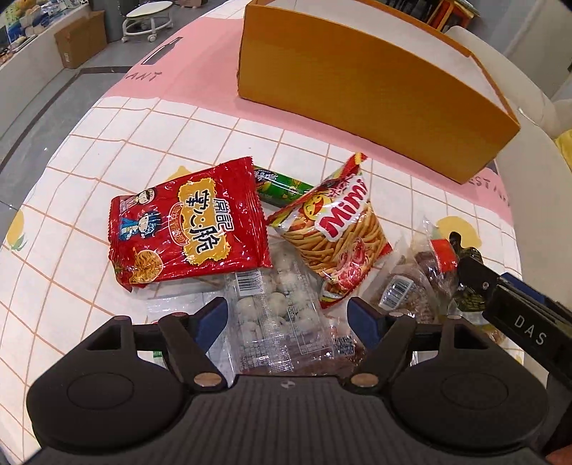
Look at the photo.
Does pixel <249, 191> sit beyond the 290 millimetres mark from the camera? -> no
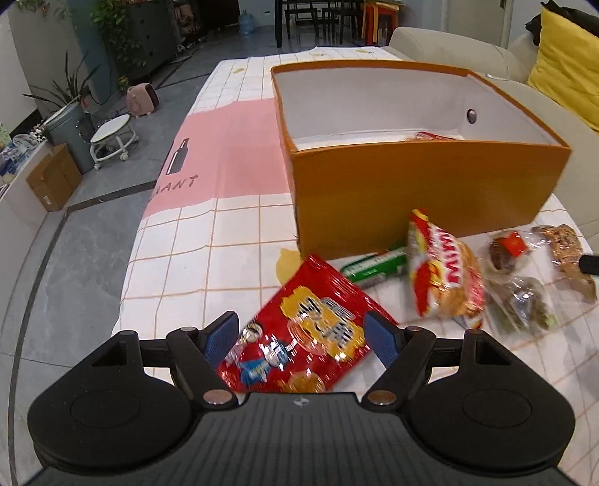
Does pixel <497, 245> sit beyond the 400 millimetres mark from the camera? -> no
